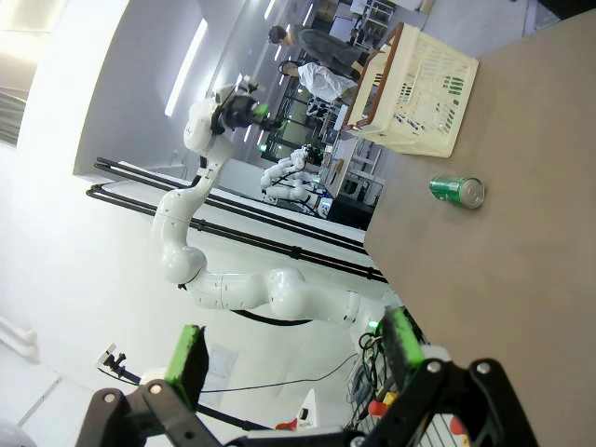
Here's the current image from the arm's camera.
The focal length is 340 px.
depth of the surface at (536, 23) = 4.6 ft.
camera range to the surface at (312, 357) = 7.0 ft.
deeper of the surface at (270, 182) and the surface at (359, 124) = The surface at (270, 182).
